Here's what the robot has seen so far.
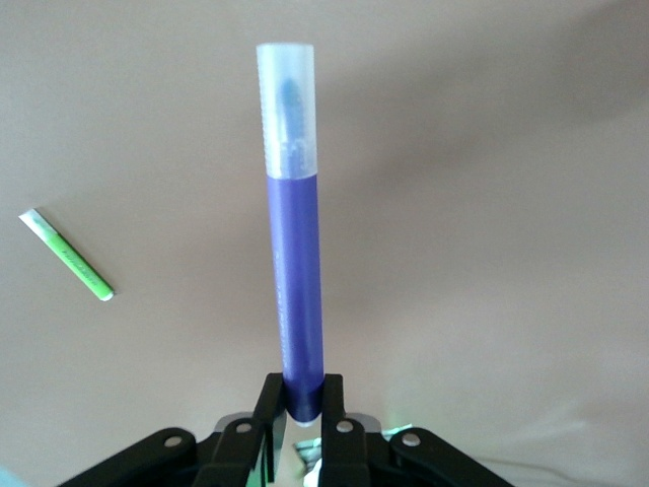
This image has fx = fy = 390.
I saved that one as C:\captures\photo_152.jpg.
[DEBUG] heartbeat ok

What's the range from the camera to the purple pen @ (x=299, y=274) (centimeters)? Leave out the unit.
12.9

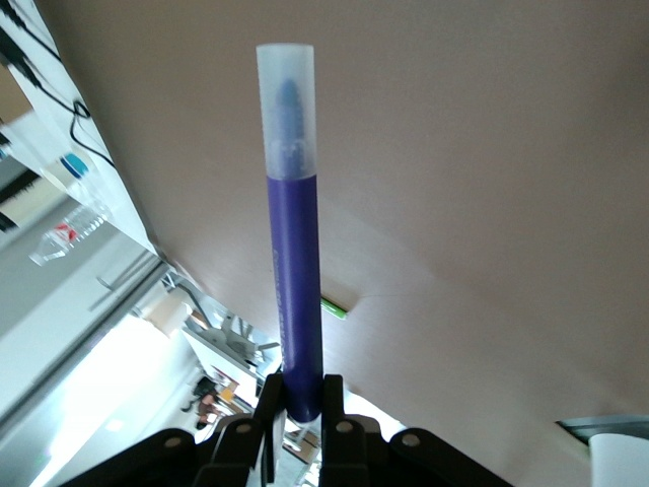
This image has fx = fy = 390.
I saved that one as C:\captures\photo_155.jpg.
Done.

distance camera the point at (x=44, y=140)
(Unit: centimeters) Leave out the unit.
96.4

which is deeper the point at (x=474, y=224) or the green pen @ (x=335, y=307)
green pen @ (x=335, y=307)

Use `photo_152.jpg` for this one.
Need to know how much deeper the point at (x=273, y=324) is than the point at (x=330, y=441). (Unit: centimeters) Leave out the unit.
38.8

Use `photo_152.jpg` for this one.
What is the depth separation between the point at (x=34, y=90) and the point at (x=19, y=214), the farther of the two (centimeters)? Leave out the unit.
7.3

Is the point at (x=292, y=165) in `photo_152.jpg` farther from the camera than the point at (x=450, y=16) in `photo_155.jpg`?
Nope

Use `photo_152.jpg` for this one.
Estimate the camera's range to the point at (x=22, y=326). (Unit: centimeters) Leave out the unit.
53.3

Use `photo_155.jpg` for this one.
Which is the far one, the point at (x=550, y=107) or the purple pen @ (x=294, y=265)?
point at (x=550, y=107)

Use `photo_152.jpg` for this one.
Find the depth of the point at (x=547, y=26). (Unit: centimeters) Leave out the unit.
31.1

